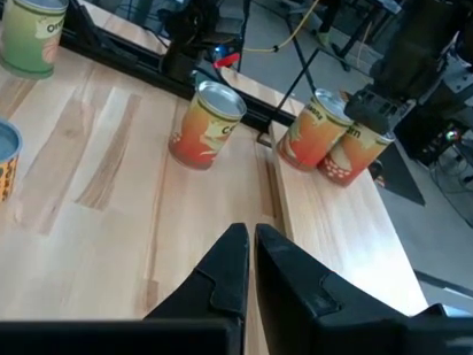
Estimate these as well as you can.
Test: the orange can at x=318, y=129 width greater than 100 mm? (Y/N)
N
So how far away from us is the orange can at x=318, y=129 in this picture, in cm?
49.9 cm
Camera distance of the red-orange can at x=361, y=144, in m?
0.513 m
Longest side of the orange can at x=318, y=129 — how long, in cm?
11.1 cm
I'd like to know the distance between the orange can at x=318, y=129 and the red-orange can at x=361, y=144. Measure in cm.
6.6 cm
